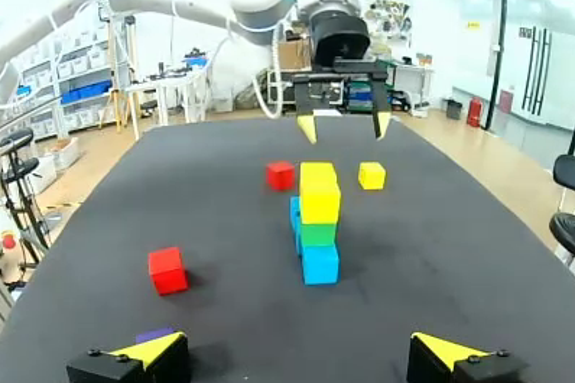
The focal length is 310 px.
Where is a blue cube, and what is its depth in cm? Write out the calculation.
Position in the image: (321, 259)
Edges: (302, 264), (338, 264)
Apparent size = 338 − 302 = 36 px
True size ≈ 3.2 cm
Distance = focal length × true size / apparent size = 310 × 3.2 / 36 = 27.6 cm
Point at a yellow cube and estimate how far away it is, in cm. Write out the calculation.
Position in the image: (321, 198)
Edges: (320, 182), (320, 223)
Apparent size = 223 − 182 = 41 px
True size ≈ 3.4 cm
Distance = focal length × true size / apparent size = 310 × 3.4 / 41 = 25.7 cm
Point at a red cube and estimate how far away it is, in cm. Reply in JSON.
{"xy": [166, 270], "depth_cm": 24.6}
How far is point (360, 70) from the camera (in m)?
0.371
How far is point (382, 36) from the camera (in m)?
3.764
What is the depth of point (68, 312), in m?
0.224
